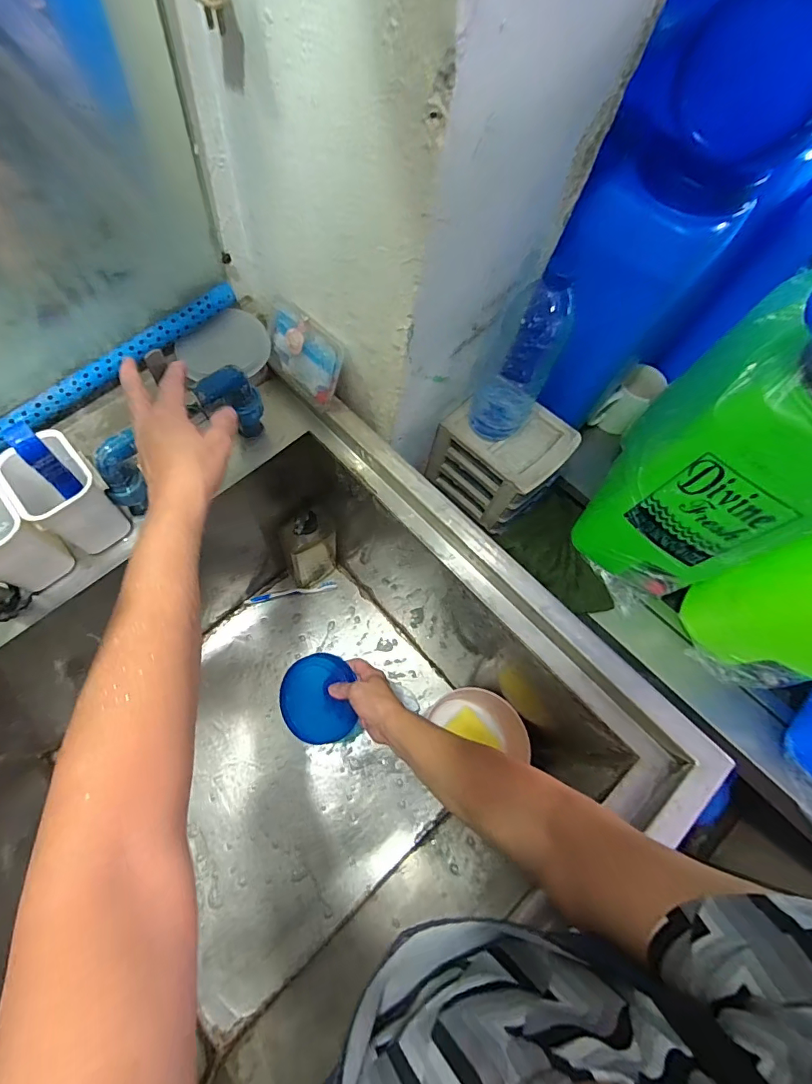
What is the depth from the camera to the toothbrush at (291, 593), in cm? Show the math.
Edge pixels: (247, 600), (337, 584)
Physical size parallel to the image plane ≈ 18.0 cm
Size in the image = sqrt((337 - 247)^2 + (600 - 584)^2) = 91 px
Focal length ≈ 450 px
Depth = focal length * physical size / size in the image = 450 * 18.0 / 91 = 89.0 cm
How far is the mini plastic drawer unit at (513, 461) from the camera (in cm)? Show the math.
Edge pixels: (543, 406), (455, 505)
Physical size parallel to the image plane ≈ 21.2 cm
Size in the image = sqrt((543 - 455)^2 + (505 - 406)^2) = 132 px
Depth = focal length * physical size / size in the image = 450 * 21.2 / 132 = 72.3 cm
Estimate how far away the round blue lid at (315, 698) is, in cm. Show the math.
Edge pixels: (318, 652), (318, 745)
Physical size parallel to the image plane ≈ 13.3 cm
Size in the image = 745 - 652 = 93 px
Depth = focal length * physical size / size in the image = 450 * 13.3 / 93 = 64.4 cm
